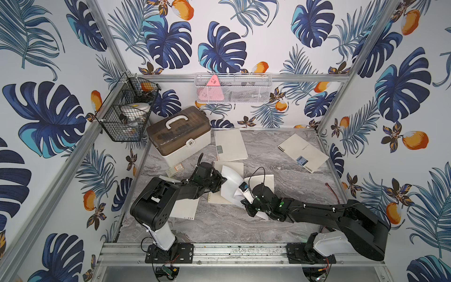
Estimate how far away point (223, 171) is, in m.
0.965
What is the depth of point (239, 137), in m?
1.199
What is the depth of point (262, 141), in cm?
117.6
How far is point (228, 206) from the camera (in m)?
0.897
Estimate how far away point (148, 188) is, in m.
0.512
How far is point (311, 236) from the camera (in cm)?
70.5
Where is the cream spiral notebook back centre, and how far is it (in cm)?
(229, 146), 114.1 cm
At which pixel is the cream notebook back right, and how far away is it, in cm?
(306, 154), 110.5 cm
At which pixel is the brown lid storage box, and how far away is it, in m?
(177, 136), 0.919 m
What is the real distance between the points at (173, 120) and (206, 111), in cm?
26.1
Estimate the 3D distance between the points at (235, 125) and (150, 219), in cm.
91.4
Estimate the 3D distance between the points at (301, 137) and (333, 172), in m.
0.292
